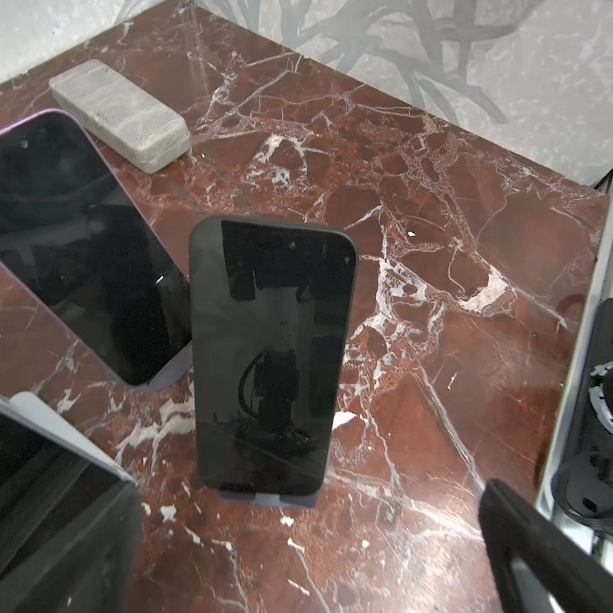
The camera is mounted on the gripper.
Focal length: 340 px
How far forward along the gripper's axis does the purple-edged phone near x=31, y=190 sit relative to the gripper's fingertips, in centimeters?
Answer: 11.5 cm
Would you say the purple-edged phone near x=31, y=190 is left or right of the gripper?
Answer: left
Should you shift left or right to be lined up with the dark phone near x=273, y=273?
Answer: left
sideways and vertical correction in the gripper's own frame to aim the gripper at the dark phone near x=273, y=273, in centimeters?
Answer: 1.6 cm to the left; 3.2 cm up
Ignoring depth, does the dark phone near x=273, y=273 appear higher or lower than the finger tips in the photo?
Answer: higher
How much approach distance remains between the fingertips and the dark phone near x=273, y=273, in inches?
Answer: 3.0 in
